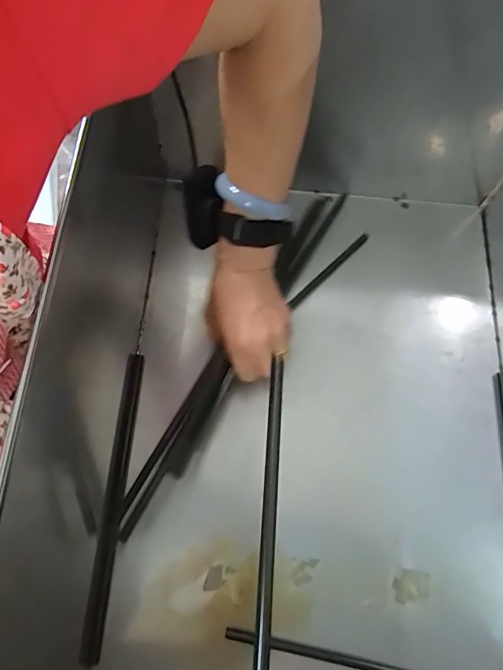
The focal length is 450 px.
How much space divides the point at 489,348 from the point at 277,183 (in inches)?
12.52

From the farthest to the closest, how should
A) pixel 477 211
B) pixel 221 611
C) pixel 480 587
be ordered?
pixel 477 211 → pixel 480 587 → pixel 221 611

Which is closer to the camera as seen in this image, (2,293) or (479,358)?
(2,293)

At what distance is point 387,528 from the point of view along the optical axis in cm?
49.0

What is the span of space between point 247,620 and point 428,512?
0.223 metres

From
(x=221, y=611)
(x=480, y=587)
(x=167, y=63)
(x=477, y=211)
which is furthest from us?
(x=477, y=211)

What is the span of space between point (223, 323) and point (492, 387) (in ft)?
0.993

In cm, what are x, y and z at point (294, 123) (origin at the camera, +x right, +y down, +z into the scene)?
(3.1, -15.2, 33.2)

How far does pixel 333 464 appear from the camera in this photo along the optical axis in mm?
523

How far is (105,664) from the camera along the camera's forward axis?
382 millimetres

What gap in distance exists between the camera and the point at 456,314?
0.532 meters

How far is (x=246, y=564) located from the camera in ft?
1.356

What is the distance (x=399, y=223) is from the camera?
0.579 m

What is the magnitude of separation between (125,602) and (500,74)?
71.3 cm

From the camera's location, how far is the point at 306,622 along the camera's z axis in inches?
16.18

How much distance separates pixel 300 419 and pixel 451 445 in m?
0.164

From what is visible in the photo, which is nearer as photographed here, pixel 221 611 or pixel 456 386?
pixel 221 611

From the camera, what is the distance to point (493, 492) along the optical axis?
0.461 meters

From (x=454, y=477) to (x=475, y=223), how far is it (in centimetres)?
31.4

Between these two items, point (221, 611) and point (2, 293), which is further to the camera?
point (221, 611)

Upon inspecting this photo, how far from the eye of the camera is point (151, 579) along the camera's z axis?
417 mm

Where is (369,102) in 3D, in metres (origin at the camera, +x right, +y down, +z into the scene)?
(0.167, -0.327, 0.655)

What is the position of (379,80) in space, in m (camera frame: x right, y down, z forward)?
(0.173, -0.345, 0.631)
